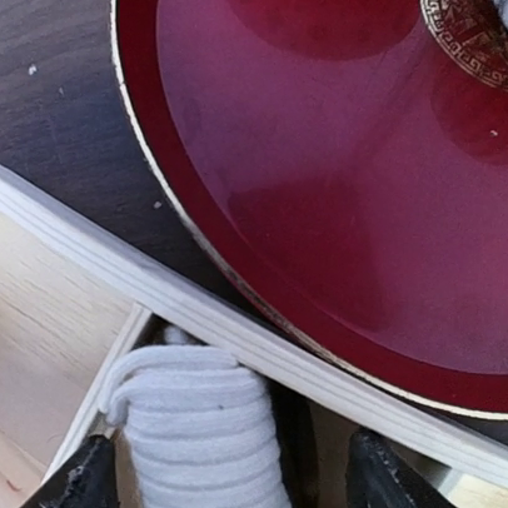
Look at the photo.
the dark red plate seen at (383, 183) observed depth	13.5 cm.
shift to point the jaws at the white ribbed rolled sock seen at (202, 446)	Left: 0.7 cm, then up: 1.4 cm.
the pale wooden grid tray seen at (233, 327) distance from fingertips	3.4 cm.
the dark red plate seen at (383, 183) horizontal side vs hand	Right.
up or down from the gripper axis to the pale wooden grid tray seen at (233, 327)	Up.
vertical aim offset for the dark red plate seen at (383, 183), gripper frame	Up: 4.7 cm.
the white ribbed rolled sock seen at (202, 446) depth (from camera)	8.0 cm.
